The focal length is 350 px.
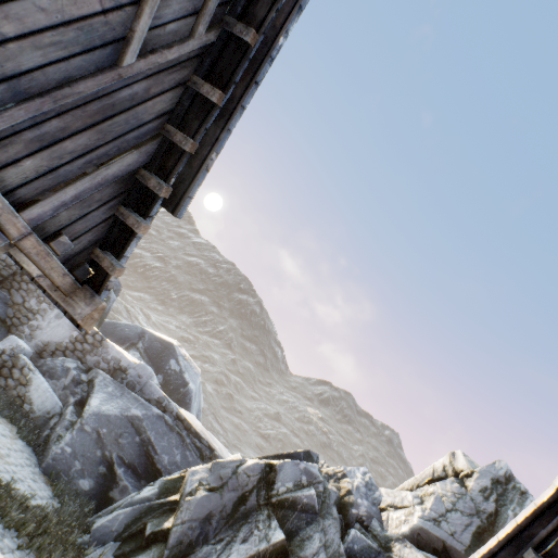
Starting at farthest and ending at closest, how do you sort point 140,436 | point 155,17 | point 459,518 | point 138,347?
point 138,347
point 140,436
point 459,518
point 155,17

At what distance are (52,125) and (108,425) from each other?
10098 millimetres

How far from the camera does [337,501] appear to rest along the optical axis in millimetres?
8054

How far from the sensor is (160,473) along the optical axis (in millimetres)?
10467

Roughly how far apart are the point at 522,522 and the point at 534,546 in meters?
0.16

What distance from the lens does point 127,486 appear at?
9615 millimetres

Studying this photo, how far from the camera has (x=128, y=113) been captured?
96.1 inches

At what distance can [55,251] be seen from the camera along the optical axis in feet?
8.73

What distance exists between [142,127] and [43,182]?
0.76 m

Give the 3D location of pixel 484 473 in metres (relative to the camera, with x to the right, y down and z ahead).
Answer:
(4.91, 4.60, 8.12)

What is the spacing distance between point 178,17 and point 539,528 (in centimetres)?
424

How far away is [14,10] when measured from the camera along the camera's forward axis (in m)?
1.68

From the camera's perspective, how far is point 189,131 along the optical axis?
8.96 ft

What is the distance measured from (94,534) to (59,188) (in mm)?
7932

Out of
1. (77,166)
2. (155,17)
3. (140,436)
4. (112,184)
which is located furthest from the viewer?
(140,436)

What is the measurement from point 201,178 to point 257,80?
854 mm

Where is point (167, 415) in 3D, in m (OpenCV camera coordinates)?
(-3.61, 4.45, 12.01)

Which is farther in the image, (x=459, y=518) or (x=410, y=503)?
(x=410, y=503)

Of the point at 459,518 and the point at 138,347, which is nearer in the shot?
the point at 459,518

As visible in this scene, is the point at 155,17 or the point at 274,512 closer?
the point at 155,17

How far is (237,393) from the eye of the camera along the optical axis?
6513 centimetres

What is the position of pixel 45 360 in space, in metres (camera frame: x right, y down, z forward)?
(-7.54, 2.62, 12.06)

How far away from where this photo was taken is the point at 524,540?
2.40 m
